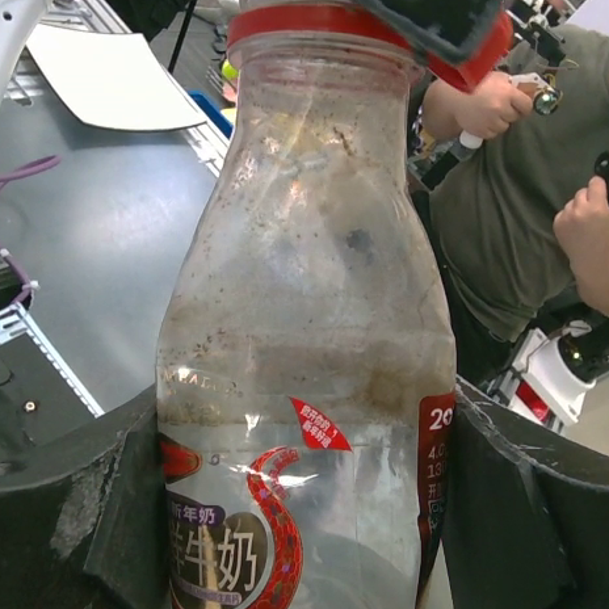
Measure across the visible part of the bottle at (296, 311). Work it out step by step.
Actual span ≈ 6.0 cm
Edge pixels: (167, 311), (446, 311)
Span in pixels = 446 - 167 = 279 px
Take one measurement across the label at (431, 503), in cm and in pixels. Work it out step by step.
Actual span ≈ 4.1 cm
Edge pixels: (426, 586), (438, 396)
Span in pixels = sqrt((438 - 426)^2 + (586 - 396)^2) = 190 px
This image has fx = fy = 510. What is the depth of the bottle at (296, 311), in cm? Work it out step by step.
Depth = focal length * actual span / span in pixels = 510 * 6.0 / 279 = 11.0 cm
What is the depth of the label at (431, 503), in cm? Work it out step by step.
Depth = focal length * actual span / span in pixels = 510 * 4.1 / 190 = 11.0 cm
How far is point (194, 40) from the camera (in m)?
2.23
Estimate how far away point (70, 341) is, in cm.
52.8
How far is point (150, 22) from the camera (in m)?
1.28
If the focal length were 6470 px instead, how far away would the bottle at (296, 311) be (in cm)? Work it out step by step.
Depth = focal length * actual span / span in pixels = 6470 * 6.0 / 279 = 139.1 cm
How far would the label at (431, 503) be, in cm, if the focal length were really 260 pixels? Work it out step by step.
Depth = focal length * actual span / span in pixels = 260 * 4.1 / 190 = 5.6 cm
